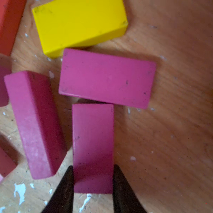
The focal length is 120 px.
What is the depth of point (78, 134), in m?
0.083
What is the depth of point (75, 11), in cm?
7.9
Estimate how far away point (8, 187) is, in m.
0.109
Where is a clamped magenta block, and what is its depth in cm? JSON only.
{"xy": [92, 140], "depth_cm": 8.2}
